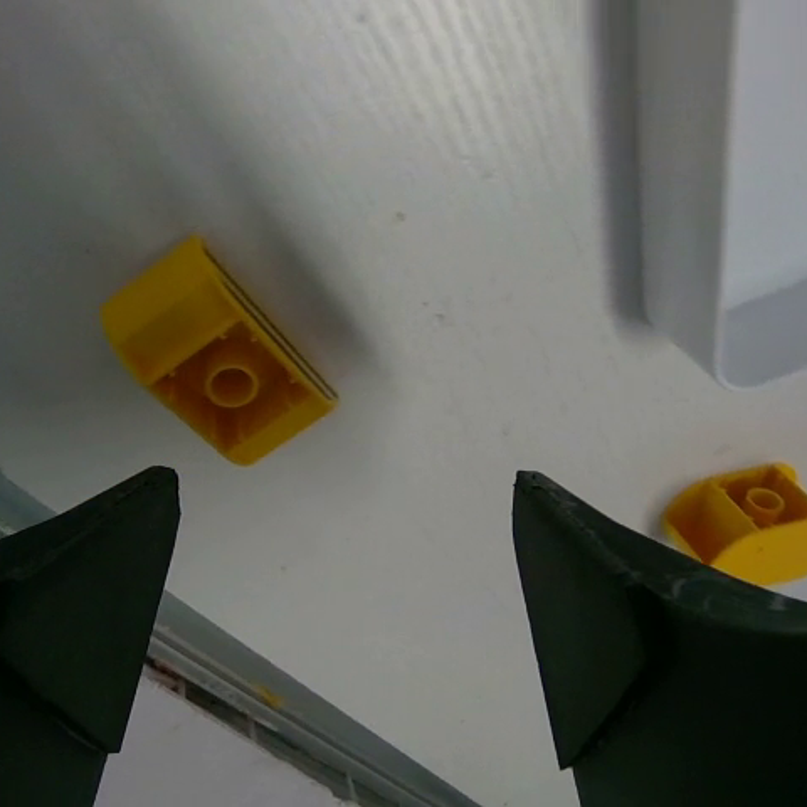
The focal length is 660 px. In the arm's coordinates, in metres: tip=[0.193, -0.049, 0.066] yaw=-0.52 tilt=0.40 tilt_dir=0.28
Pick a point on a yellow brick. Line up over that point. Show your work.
Yellow brick: pixel (222, 357)
Where the gripper would land: (306, 391)
Gap right in the picture ≈ -0.020 m
Gap up in the picture ≈ 0.011 m
Picture right, in the arm's axes = (cos(yaw), sin(yaw)) = (cos(-0.52), sin(-0.52)) = (0.868, -0.497)
Picture up, in the arm's axes = (-sin(yaw), cos(yaw)) = (0.497, 0.868)
Move = gap right · picture right + gap up · picture up = -0.020 · (0.868, -0.497) + 0.011 · (0.497, 0.868) = (-0.012, 0.019) m
Target = tip + move = (0.193, -0.049) + (-0.012, 0.019) = (0.181, -0.030) m
Length of the move = √((-0.012)² + 0.019²) = 0.022 m
Lined up before the move (within 0.02 m)? 0.022 ≥ 0.02, so no
